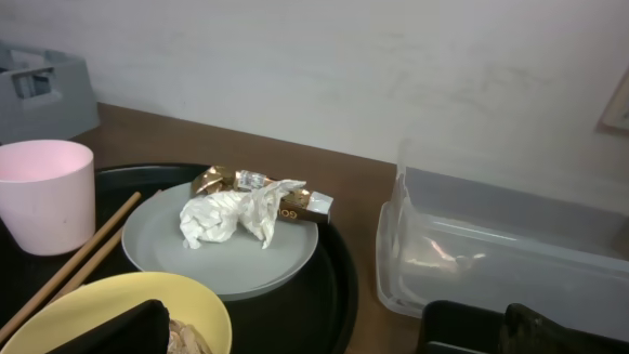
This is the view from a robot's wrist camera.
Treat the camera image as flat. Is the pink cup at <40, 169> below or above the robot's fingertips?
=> Above.
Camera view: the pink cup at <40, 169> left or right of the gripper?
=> Left.
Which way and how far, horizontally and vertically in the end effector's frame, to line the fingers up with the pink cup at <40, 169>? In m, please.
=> Left 0.262 m, then down 0.039 m.
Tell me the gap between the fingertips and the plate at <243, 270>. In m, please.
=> About 0.255 m.
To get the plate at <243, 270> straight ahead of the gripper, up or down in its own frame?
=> Down.
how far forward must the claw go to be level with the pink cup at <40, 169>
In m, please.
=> About 0.217 m.
